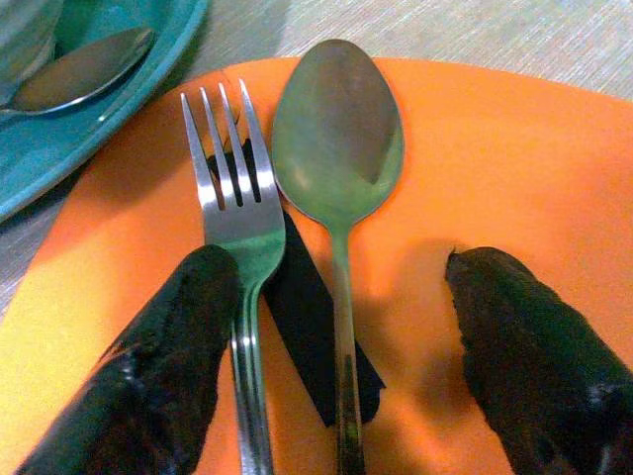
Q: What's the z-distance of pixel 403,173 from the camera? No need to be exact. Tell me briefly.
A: Approximately 12 centimetres.
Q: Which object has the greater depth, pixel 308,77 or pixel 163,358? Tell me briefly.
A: Probably pixel 308,77.
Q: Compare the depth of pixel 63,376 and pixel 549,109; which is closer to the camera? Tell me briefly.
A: Pixel 63,376, I think.
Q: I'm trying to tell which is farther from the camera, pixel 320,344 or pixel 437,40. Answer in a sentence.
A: Pixel 437,40 sits farther back.
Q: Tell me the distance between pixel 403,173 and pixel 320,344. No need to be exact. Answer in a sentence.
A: I'd say 5 centimetres.
